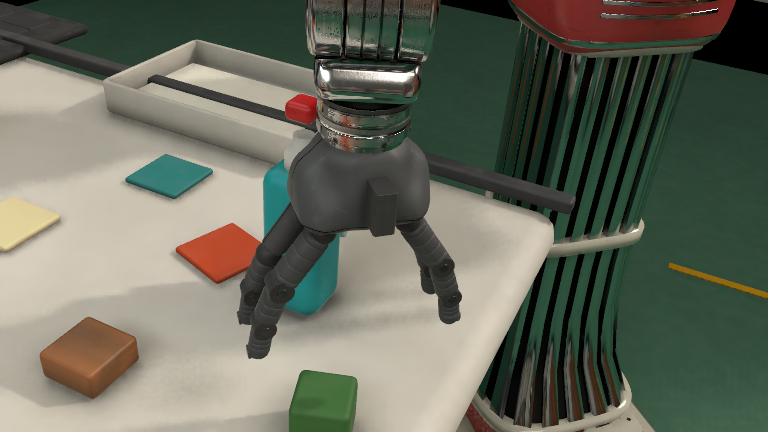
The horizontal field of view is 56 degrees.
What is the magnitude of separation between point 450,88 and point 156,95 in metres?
2.482

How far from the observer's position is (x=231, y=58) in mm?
1207

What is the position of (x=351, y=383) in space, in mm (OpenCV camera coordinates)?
(-27, 138, 601)

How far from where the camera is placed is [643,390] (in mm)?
1857

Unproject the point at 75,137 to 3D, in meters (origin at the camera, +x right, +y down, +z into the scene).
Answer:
(-0.429, -0.109, 1.016)

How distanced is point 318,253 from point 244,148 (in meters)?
0.556

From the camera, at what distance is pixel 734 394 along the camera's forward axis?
186.9 centimetres

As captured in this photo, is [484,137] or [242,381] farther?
[484,137]

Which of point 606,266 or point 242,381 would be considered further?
point 606,266

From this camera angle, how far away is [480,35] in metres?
4.051

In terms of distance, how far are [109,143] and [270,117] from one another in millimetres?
226

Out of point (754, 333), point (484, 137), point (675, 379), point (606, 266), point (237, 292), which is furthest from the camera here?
point (484, 137)

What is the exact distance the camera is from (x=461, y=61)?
3.696 metres

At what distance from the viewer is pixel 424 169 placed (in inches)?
19.01

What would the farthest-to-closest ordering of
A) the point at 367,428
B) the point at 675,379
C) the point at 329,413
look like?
the point at 675,379
the point at 367,428
the point at 329,413

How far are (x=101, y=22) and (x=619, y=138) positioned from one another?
3308 mm

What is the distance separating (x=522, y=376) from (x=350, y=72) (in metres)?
1.081

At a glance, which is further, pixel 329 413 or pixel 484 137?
pixel 484 137

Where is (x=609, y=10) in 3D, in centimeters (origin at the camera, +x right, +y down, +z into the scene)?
(31.8, -29.0, 102.8)

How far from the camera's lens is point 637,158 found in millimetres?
1216

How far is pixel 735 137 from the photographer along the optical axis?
317.6 centimetres

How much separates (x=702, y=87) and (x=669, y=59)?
2800 millimetres

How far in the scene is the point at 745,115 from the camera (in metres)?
3.387
